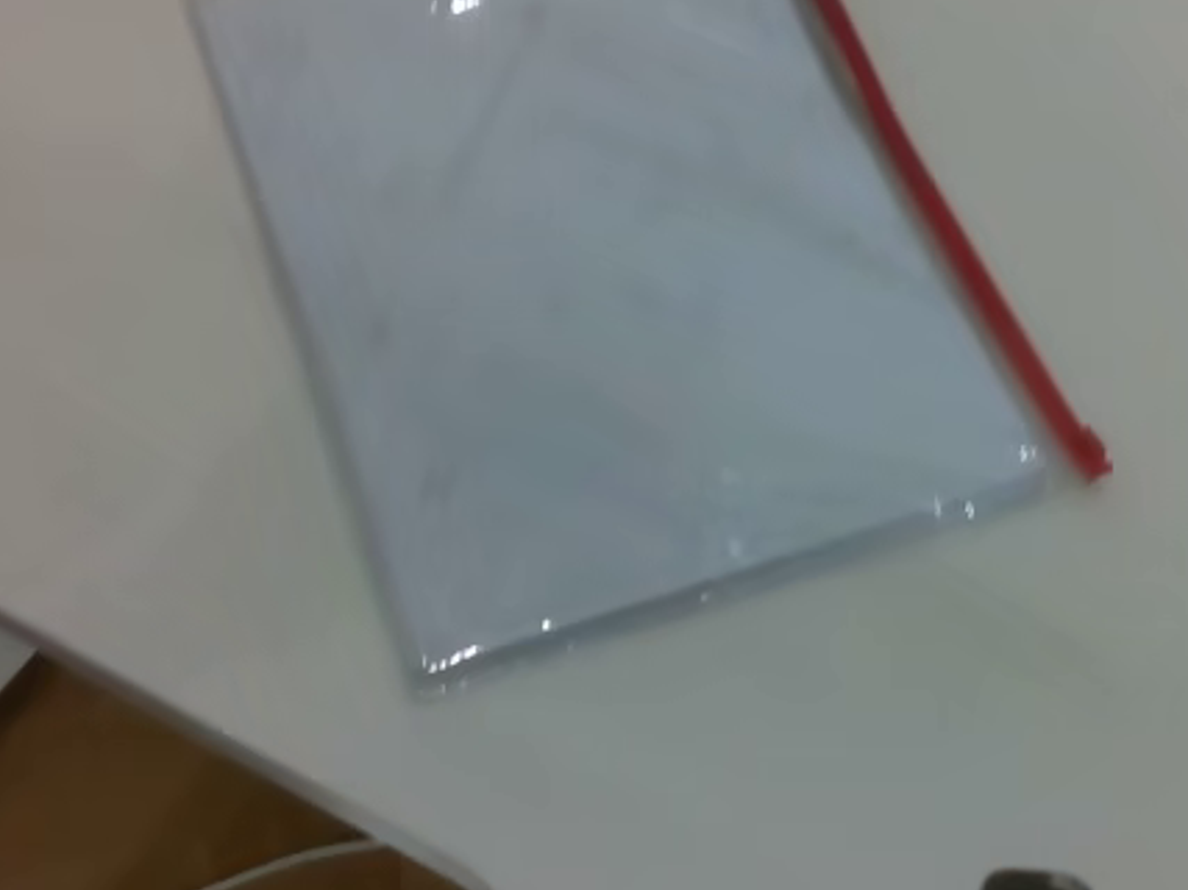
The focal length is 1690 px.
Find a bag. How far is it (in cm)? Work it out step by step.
Position in the image: (619, 262)
Opposite edges: (302, 347), (913, 148)
Apparent size = sqrt((913 - 302)^2 + (347 - 148)^2) = 643 px
Physical size: about 23.3 cm
Distance from the camera = focal length * physical size / apparent size = 1690 * 23.3 / 643 = 61.2 cm
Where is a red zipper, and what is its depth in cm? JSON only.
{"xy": [925, 207], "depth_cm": 61.6}
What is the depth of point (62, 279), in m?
0.582
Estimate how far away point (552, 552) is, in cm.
53.5
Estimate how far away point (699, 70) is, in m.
0.646
